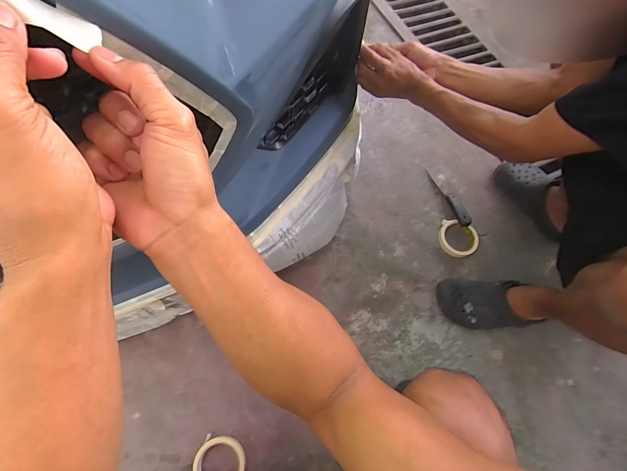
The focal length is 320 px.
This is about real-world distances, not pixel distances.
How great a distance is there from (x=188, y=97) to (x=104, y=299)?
0.179 meters

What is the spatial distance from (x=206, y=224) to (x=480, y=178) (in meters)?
0.896

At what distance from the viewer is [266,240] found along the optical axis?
616 millimetres

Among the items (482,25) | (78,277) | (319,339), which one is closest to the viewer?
(78,277)

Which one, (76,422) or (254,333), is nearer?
(76,422)

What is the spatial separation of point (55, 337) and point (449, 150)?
3.212ft

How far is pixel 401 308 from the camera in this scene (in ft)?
2.524

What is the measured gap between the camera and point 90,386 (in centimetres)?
18.7

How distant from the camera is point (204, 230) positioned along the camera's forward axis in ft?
0.715

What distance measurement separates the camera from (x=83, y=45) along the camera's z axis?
0.607ft

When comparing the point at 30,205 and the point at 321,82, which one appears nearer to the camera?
the point at 30,205

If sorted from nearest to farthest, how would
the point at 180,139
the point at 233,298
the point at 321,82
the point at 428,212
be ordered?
the point at 180,139 < the point at 233,298 < the point at 321,82 < the point at 428,212

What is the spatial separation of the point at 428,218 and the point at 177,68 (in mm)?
744

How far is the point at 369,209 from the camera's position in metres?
0.860

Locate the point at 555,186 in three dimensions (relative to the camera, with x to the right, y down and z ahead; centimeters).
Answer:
(62.5, -12.5, 82.6)

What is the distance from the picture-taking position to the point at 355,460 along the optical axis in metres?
0.261

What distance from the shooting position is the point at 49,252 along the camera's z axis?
0.512 feet

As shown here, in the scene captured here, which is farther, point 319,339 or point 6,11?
point 319,339

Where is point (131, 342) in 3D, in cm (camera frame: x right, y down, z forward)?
(-39.6, 23.3, 69.6)

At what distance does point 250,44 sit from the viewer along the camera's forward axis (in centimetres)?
29.9

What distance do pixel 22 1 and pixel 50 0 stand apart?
1.5 cm

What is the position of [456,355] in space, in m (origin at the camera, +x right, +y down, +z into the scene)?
(0.327, 0.274, 0.729)

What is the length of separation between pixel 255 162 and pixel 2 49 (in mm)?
423
